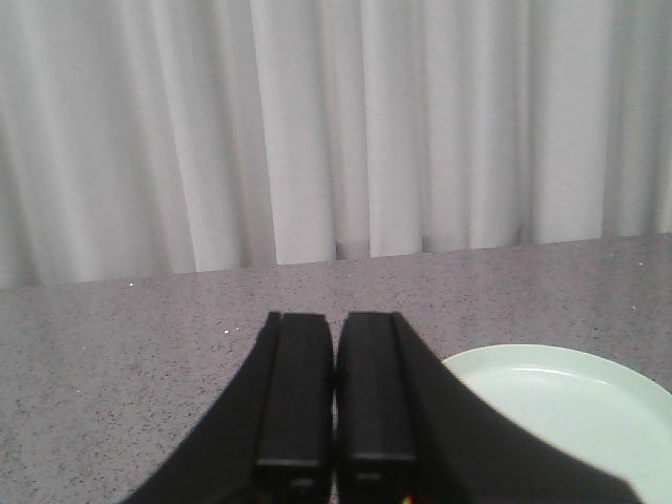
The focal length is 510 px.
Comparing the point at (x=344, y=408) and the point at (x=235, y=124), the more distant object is the point at (x=235, y=124).
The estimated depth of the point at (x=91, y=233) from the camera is 73 cm.
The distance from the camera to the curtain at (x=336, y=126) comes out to 69 cm.
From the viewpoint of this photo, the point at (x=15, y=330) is 60 cm away.
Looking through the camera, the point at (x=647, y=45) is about 66 cm away.
